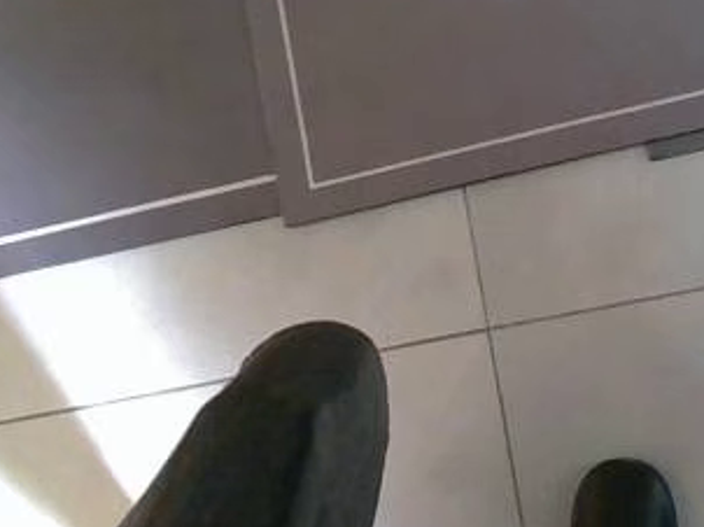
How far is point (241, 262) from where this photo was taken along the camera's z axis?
2.413 feet

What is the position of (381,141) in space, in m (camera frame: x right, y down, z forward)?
(0.024, -0.089, 0.712)

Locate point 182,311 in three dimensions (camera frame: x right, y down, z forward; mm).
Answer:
(-125, 38, 745)

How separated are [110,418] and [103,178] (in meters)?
0.191

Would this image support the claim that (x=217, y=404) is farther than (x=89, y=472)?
No

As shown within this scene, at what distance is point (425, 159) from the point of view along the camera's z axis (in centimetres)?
69.8

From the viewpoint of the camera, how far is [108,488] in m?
0.738

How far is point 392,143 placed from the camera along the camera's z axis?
70.9 centimetres

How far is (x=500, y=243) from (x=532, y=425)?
13.1 centimetres

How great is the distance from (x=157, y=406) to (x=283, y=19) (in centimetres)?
31.0

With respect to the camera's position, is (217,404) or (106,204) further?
(106,204)

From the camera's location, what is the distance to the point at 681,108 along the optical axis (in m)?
0.637

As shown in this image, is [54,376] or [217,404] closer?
[217,404]

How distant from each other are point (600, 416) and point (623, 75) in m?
0.239

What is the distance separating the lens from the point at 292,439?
7.4 centimetres

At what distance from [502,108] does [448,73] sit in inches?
1.96

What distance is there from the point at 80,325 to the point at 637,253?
1.420ft

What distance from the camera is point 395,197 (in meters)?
0.702

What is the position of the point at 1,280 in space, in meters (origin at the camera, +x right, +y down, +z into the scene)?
(-0.277, 0.017, 0.813)

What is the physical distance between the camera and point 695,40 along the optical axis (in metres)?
0.641

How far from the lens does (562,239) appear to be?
2.143 feet
